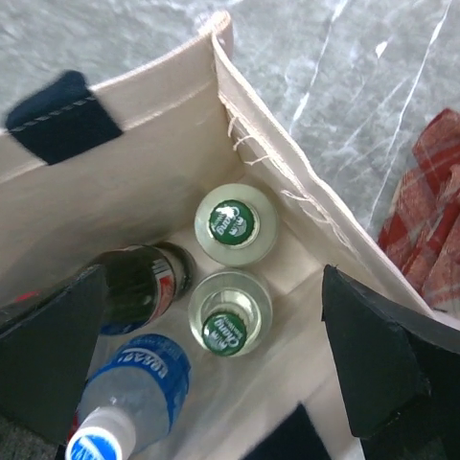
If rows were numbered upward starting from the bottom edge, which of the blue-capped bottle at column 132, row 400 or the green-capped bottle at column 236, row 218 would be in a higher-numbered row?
the green-capped bottle
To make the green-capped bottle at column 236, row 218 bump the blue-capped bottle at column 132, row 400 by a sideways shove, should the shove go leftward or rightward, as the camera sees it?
leftward
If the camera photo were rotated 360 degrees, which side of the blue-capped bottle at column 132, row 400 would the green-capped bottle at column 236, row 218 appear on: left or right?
right
